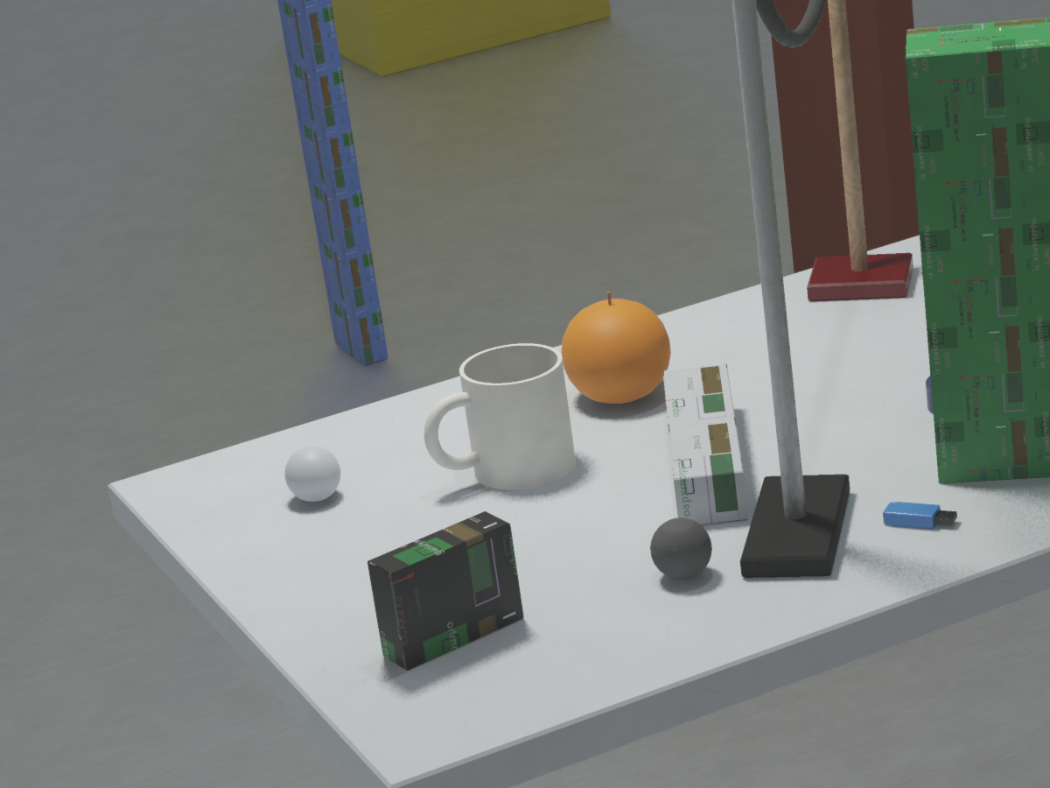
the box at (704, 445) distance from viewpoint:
1.90 meters.
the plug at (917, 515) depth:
1.82 meters.
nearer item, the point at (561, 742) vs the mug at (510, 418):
The point at (561, 742).
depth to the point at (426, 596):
1.73 meters.
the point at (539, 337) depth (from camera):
3.83 meters.
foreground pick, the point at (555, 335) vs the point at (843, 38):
The point at (843, 38).
